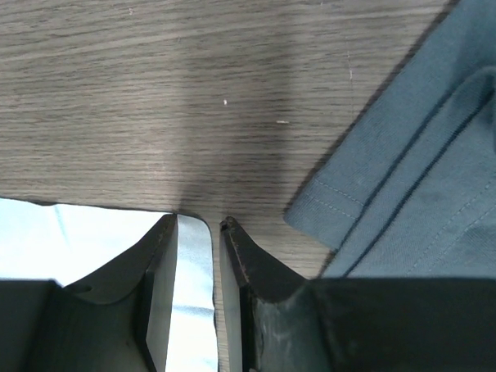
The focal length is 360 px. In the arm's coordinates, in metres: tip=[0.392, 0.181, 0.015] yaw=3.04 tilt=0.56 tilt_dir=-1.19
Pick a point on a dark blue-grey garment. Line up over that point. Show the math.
Dark blue-grey garment: at (427, 200)
Spot straight below the gripper: (198, 218)
Offset right in the image ≈ 0.082 m
Offset up in the image ≈ 0.022 m
Image right, in the arm's axes = (cos(yaw), sin(yaw)) = (cos(3.04), sin(3.04)) = (-0.995, 0.101)
Image up, in the arm's axes = (-sin(yaw), cos(yaw)) = (-0.101, -0.995)
Move = offset right × image right + offset up × image up = 0.082 × (-0.995, 0.101) + 0.022 × (-0.101, -0.995) = (-0.084, -0.014) m
New position = tip + move = (0.392, 0.181) + (-0.084, -0.014) = (0.308, 0.167) m
Length of the move = √((-0.084)² + (-0.014)²) = 0.085 m
Lined up to begin with (within 0.02 m)? 0.085 ≥ 0.02, so no
